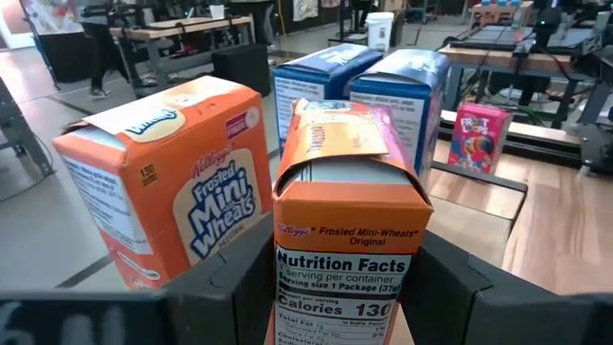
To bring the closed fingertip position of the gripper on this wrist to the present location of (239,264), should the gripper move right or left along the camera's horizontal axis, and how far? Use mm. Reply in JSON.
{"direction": "left", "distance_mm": 25}

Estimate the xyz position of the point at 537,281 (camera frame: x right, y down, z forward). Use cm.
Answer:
(27.4, 12.7, 36.6)

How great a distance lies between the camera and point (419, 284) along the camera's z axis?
0.264 feet

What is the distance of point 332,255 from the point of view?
3.08 inches

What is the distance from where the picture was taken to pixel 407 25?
636.0 cm

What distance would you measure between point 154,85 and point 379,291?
4.019m

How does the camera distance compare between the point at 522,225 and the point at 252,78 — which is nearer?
the point at 522,225

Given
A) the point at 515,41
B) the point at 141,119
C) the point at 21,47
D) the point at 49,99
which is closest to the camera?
the point at 141,119

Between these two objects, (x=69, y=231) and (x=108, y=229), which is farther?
(x=69, y=231)

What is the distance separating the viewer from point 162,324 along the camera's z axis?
0.036 metres

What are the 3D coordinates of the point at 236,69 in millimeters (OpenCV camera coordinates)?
(-783, -1144, 3354)

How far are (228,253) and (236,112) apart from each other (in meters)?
0.076

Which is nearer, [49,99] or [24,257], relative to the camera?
[24,257]

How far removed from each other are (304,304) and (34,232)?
238.9 centimetres

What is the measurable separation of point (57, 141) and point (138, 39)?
11.358 feet

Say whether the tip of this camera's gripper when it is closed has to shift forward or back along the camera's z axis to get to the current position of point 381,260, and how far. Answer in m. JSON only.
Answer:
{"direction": "back", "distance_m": 0.030}

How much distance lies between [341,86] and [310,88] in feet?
0.058

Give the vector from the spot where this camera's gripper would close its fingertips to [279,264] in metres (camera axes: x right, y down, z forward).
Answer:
(-0.018, 0.004, -0.028)

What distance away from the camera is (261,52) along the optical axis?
3.556m

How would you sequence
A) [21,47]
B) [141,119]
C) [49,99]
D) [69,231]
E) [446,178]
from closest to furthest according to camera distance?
[141,119], [446,178], [69,231], [49,99], [21,47]

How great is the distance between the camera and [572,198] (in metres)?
0.497

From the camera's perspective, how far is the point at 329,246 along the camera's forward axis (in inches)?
3.04

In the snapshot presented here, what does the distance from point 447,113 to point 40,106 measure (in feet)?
14.751

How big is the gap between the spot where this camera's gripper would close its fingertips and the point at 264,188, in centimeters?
6.6

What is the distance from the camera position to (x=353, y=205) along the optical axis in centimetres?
7.2

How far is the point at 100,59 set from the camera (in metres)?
4.055

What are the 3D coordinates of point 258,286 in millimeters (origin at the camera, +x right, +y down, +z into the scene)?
(-12, 27, 75)
